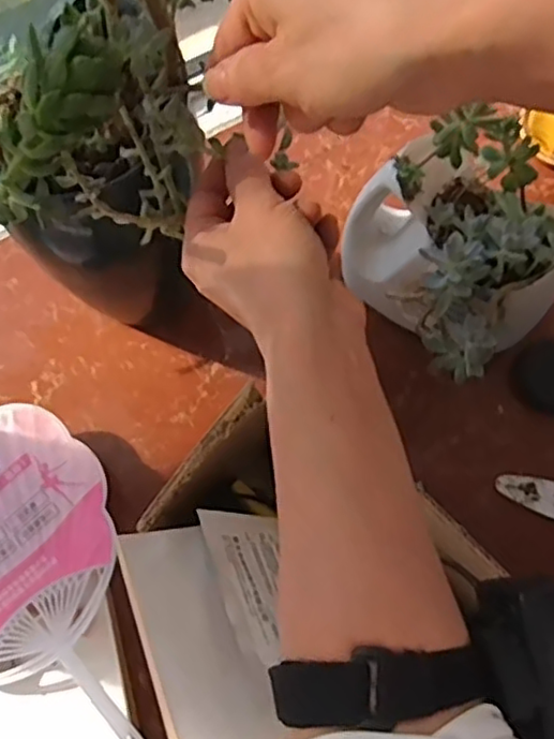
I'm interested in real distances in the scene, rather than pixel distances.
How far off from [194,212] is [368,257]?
0.252 m

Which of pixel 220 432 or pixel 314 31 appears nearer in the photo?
pixel 314 31

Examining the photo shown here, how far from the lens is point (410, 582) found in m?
0.265

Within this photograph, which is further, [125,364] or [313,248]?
[125,364]

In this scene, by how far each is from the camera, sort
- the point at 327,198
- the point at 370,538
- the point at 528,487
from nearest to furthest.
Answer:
the point at 370,538, the point at 528,487, the point at 327,198

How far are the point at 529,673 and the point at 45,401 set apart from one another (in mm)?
447

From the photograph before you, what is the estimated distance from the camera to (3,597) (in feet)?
1.649

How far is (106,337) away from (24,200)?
0.954 ft

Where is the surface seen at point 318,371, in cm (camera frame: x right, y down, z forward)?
(1.8, 0.1, 29.0)

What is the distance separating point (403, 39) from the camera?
23.7cm

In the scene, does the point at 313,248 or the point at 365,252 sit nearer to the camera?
the point at 313,248

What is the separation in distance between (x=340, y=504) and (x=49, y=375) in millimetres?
400

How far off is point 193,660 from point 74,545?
0.185 m

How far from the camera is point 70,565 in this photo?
51.4 cm

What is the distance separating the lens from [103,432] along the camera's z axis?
22.95 inches

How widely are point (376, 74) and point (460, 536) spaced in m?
0.273

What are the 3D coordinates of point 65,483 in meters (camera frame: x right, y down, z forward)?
(-0.166, 0.089, 0.528)

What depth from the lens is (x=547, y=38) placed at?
0.223m

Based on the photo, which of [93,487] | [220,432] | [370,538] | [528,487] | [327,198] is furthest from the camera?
[327,198]

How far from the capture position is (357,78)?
24.8cm

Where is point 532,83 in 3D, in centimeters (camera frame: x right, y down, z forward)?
(8.5, -9.6, 23.9)

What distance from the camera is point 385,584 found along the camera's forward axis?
0.258 meters

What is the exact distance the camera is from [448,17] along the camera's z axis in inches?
9.07
